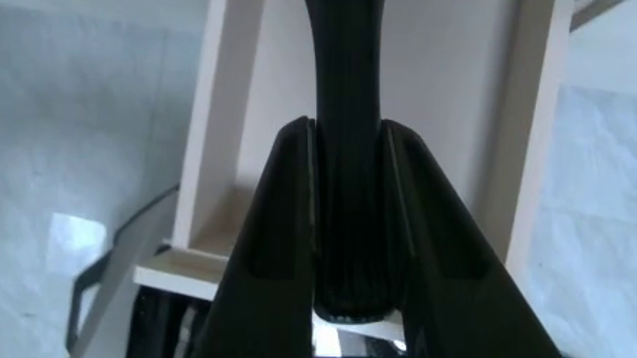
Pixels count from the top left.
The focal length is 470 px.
Question: How far does the surface at (x=483, y=181) lie from the point of view of this shot in cm?
Answer: approximately 59cm

Question: camera to the drawer @ (x=452, y=91) distance pls
Use cm.
Answer: approximately 59cm

Question: 90cm: is the surface at (x=234, y=208) farther than that from the camera?
Answer: no

